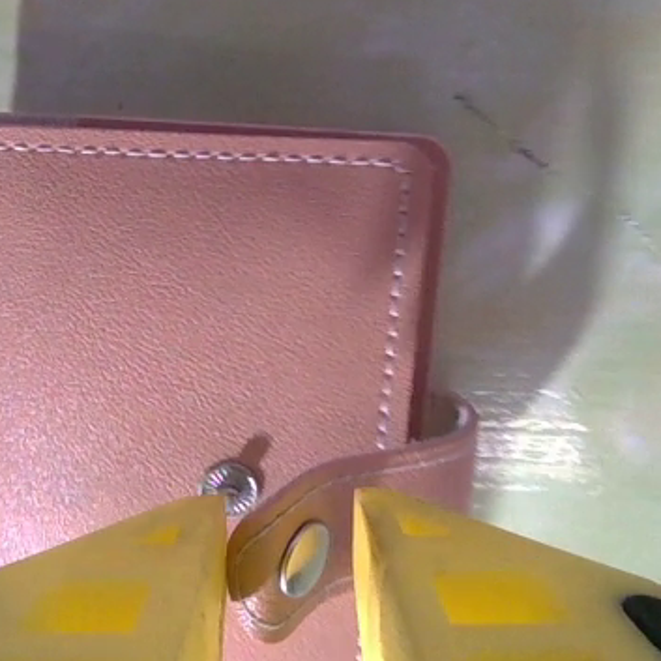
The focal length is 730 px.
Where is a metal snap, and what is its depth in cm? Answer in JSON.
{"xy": [306, 555], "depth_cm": 9.6}
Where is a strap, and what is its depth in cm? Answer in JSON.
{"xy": [431, 470], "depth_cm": 10.4}
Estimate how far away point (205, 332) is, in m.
0.104
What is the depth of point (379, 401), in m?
0.105
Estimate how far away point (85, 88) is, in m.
0.116
